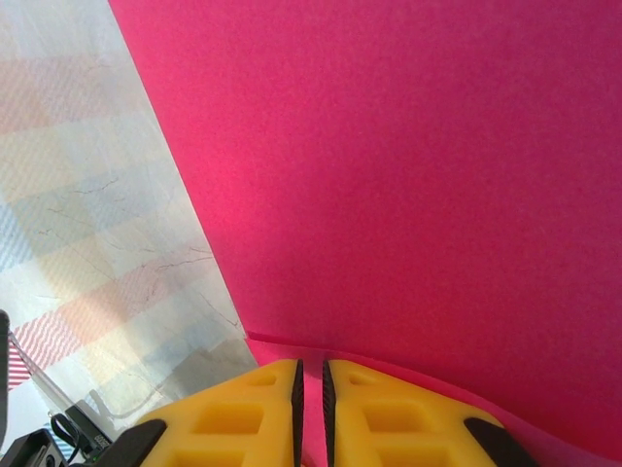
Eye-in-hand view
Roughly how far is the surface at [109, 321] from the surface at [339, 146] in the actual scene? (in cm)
I'd say 18.4 cm.
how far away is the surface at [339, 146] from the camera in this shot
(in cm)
Estimated at 6.5 cm.
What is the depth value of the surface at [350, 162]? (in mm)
Roughly 65 mm from the viewpoint.
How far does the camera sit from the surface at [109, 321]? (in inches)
7.9 in or so.
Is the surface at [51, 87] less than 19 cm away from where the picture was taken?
Yes.
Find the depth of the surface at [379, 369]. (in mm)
About 82 mm.
